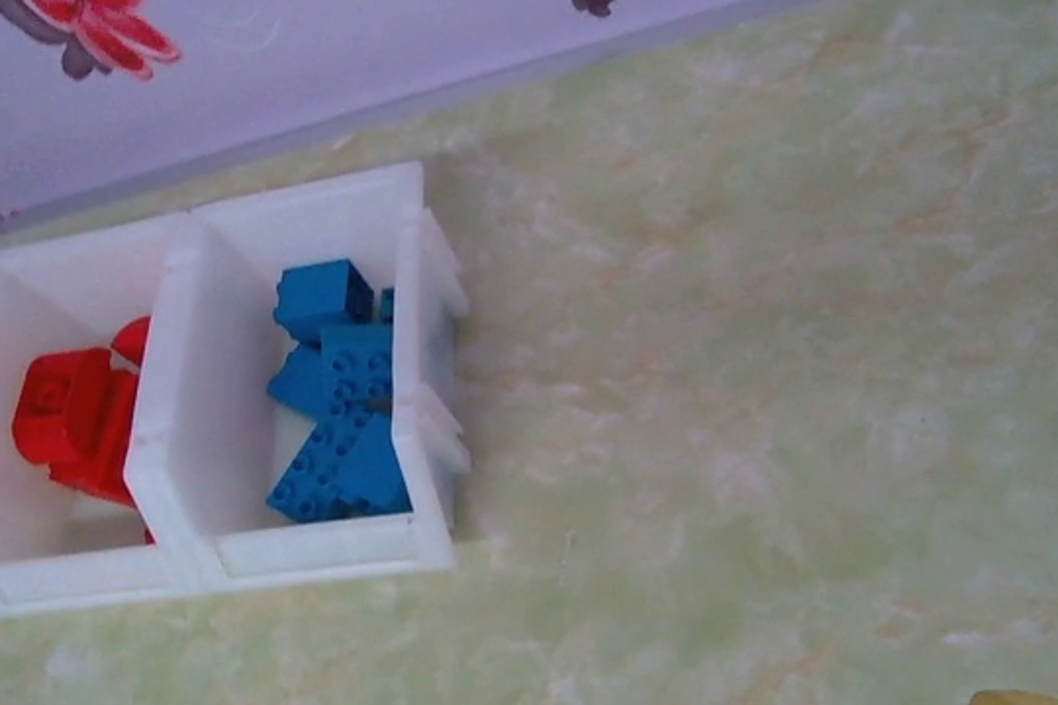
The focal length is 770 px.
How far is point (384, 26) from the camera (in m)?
0.463
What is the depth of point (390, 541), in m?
0.324
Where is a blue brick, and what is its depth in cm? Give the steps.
Position in the image: (324, 292)
Edges: (274, 319), (364, 280)
Apparent size = √((364 − 274)² + (319 − 280)²) = 98 px
Physical size ≈ 5.0 cm
Depth = focal length × physical size ÷ apparent size = 770 × 5.0 ÷ 98 = 39.3 cm
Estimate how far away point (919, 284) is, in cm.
36.0
